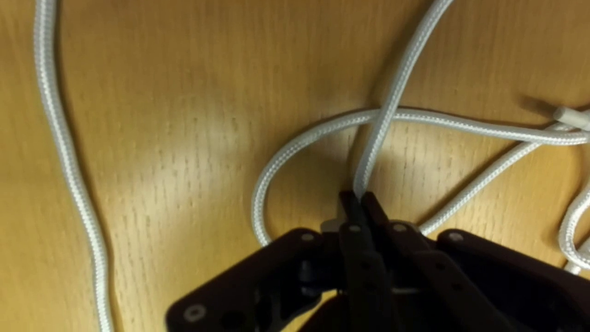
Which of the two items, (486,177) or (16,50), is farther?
(486,177)

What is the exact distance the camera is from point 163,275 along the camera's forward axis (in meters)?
0.177

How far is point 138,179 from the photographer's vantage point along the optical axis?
0.162m

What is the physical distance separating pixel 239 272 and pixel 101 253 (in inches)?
4.05

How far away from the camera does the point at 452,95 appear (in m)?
0.161

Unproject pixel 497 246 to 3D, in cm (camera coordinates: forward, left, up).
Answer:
(11.5, -6.8, -2.7)

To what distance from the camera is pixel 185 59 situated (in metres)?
0.148

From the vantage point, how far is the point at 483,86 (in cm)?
16.1

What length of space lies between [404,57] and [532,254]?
5.30 inches

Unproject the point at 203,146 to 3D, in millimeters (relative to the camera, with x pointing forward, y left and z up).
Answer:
(160, 44, 10)

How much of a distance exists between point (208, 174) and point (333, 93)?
0.071 meters

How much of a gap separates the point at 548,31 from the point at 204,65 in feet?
0.517

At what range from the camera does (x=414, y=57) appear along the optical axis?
5.97 inches

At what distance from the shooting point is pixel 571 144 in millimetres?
165

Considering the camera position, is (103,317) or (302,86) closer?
(302,86)

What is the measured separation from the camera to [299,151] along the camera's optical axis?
6.44 inches

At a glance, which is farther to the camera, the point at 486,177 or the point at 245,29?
the point at 486,177
